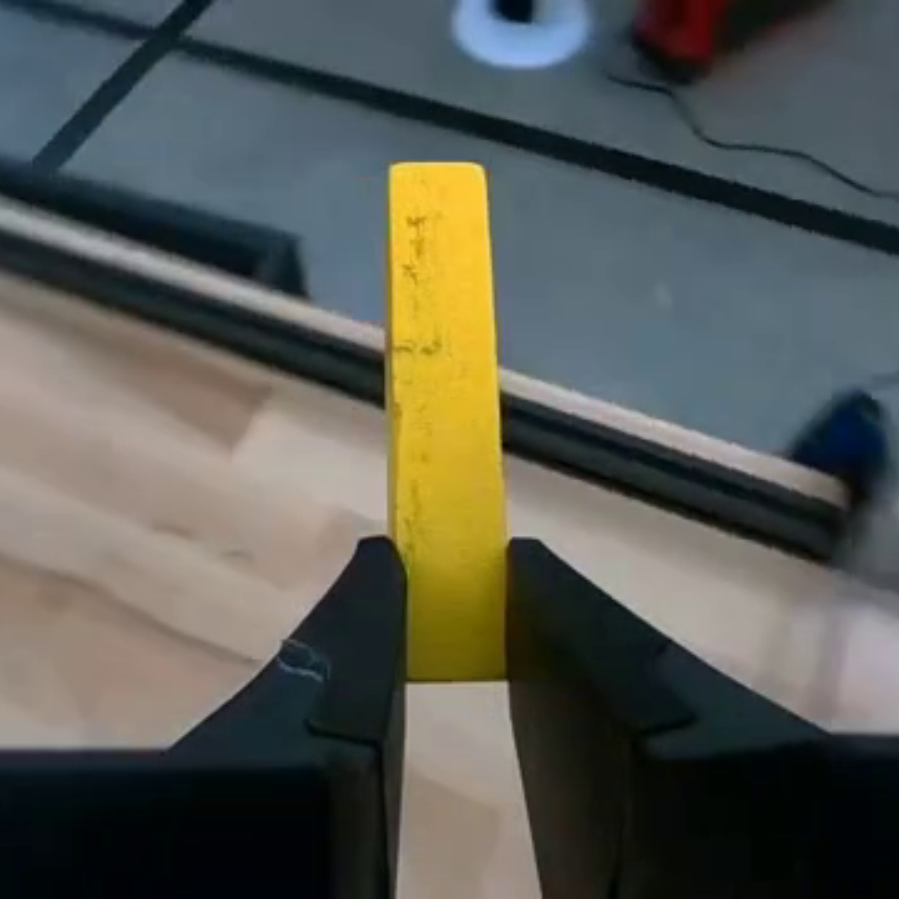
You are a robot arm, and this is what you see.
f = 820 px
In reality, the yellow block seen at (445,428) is 15 mm wide.
